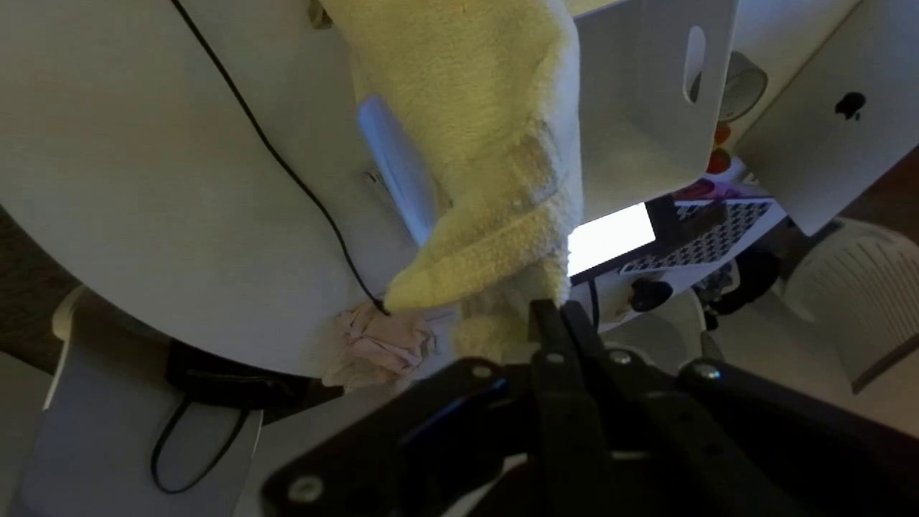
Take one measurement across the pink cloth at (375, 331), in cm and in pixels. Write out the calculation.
Real size: about 17.0 cm
Edge pixels: (338, 317), (423, 351)
Apparent size = sqrt((423 - 338)^2 + (351 - 317)^2) = 92 px
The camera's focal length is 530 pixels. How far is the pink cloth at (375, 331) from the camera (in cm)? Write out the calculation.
Distance = focal length * real size / apparent size = 530 * 17.0 / 92 = 97.9 cm
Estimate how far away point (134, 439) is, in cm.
103.0
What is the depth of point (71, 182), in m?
0.64
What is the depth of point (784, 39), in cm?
75.1
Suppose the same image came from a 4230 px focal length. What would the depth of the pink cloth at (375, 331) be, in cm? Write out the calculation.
Distance = focal length * real size / apparent size = 4230 * 17.0 / 92 = 781.6 cm
